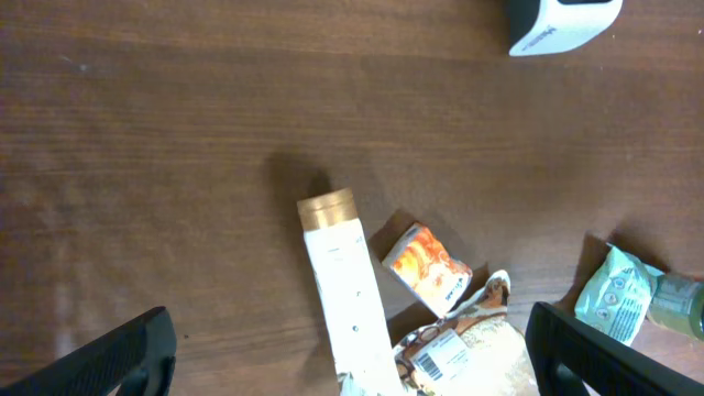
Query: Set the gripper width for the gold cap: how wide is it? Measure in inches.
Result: 1.0 inches
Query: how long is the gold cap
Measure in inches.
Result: 1.7 inches
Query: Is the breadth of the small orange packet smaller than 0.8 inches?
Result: no
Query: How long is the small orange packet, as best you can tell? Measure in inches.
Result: 3.1 inches
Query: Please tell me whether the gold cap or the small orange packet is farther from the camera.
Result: the small orange packet
